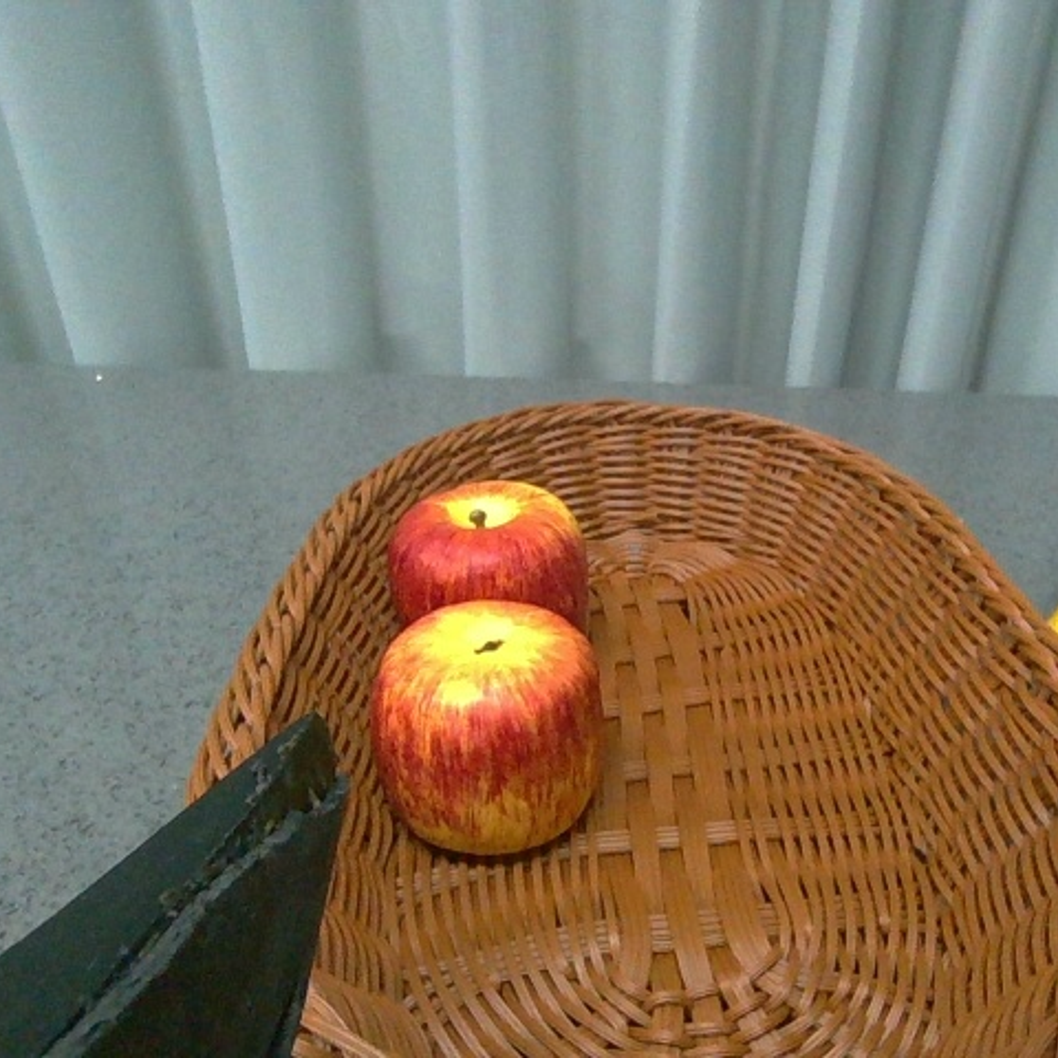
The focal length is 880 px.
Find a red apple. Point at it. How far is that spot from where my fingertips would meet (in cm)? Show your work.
Where the fingertips would meet: at (685, 727), depth ≈ 10.2 cm
Red apple: at (483, 538), depth ≈ 29.9 cm
Forward = object depth − fingertip depth = 29.9 − 10.2 = 19.7 cm
Right of the fingertips ≈ -5.1 cm
Down from the fingertips ≈ -2.2 cm
Straight-line distance = √(forward² + right² + down²) = √(19.7² + (-5.1)² + (-2.2)²) = 20.5 cm
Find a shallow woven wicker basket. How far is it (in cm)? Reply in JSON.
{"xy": [816, 860], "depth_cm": 26.0}
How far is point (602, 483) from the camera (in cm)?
42.0
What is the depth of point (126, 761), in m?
0.31
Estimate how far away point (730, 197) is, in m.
0.61
